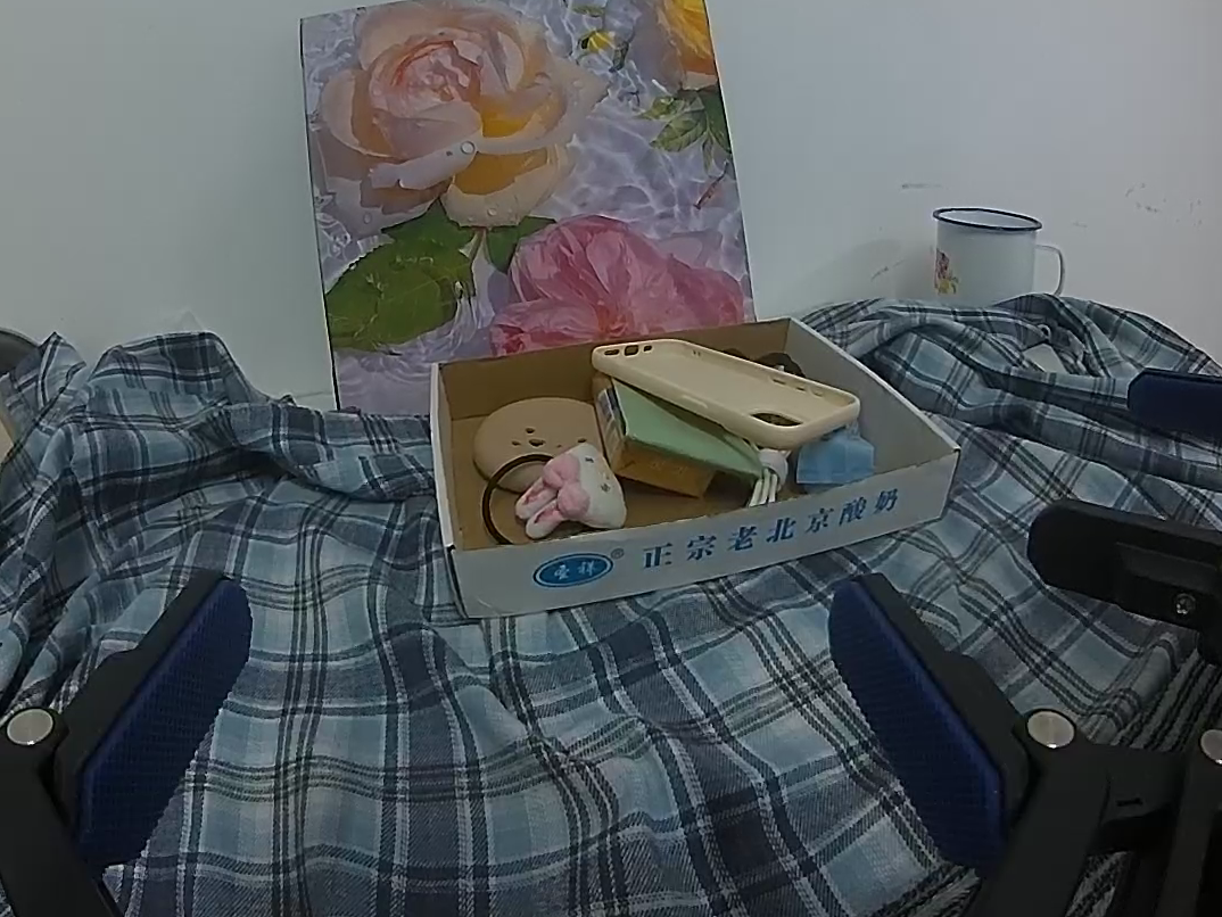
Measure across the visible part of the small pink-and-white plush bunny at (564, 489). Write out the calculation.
Physical span ≈ 4.7 cm
Opposite edges: (521, 496), (619, 482)
Span in the image = √((619 - 521)² + (496 - 482)²) = 99 px
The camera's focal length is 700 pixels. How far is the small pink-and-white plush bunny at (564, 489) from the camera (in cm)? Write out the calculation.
Depth = focal length × physical span / span in the image = 700 × 4.7 / 99 = 33.2 cm
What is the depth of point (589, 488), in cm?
31.7
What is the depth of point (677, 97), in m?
0.466
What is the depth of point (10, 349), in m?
0.433
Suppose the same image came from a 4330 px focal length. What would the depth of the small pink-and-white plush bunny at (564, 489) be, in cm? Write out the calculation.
Depth = focal length × physical span / span in the image = 4330 × 4.7 / 99 = 205.6 cm
